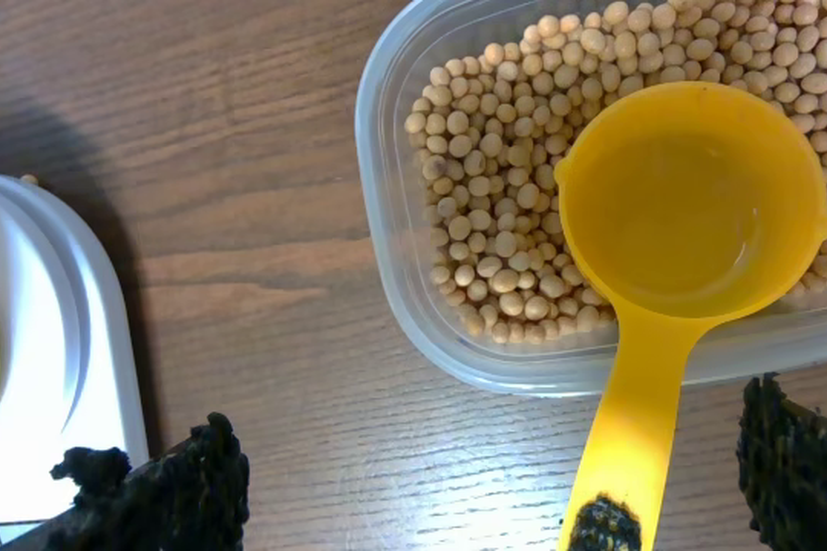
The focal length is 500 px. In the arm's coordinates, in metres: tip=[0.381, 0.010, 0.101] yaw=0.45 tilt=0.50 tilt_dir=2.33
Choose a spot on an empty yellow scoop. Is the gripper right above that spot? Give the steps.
Empty yellow scoop: at (686, 230)
Where the gripper would land: (502, 402)
Offset right in the picture: about 0.053 m
Offset up in the picture: about 0.050 m
Picture right, in the arm's axes = (cos(yaw), sin(yaw)) = (cos(0.45), sin(0.45)) = (0.900, 0.435)
Picture up, in the arm's axes = (-sin(yaw), cos(yaw)) = (-0.435, 0.900)
Move = offset right * picture right + offset up * picture up = 0.053 * (0.900, 0.435) + 0.050 * (-0.435, 0.900) = (0.026, 0.068) m
Target = tip + move = (0.381, 0.010) + (0.026, 0.068) = (0.407, 0.078) m
Distance to move = sqrt(0.026^2 + 0.068^2) = 0.073 m
Lined up (within 0.02 m)? 0.073 >= 0.02, so no
